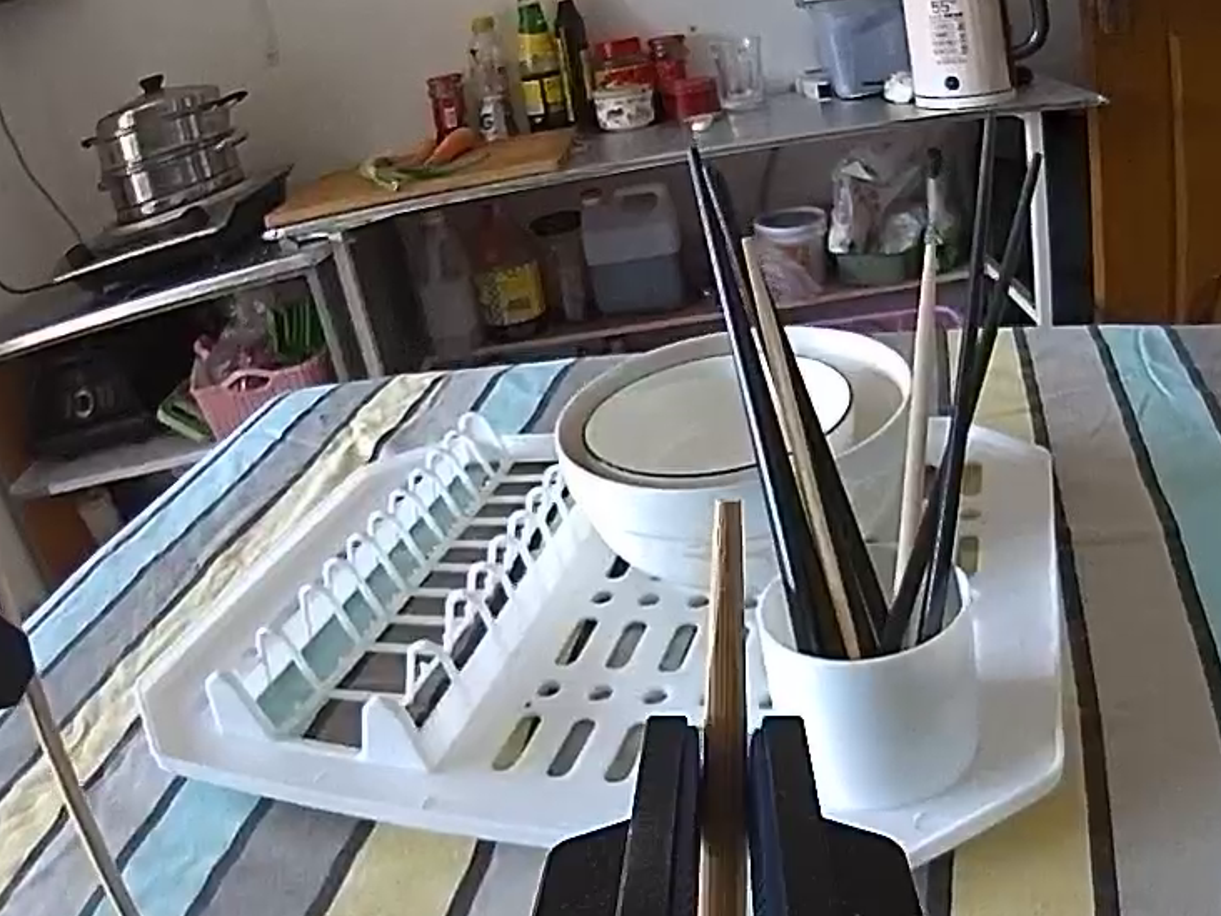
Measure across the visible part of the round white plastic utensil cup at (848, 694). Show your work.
Physical size: about 6.5 cm
Endpoints: (771, 700), (977, 685)
Size in the image = sqrt((977 - 771)^2 + (700 - 685)^2) = 207 px
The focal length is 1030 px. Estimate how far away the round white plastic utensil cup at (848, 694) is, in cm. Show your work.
Distance = focal length * physical size / size in the image = 1030 * 6.5 / 207 = 32.3 cm
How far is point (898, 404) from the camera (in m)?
0.42
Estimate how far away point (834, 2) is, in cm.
147.2
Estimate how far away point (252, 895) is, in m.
0.33
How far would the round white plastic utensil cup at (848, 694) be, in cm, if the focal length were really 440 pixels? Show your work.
Distance = focal length * physical size / size in the image = 440 * 6.5 / 207 = 13.8 cm
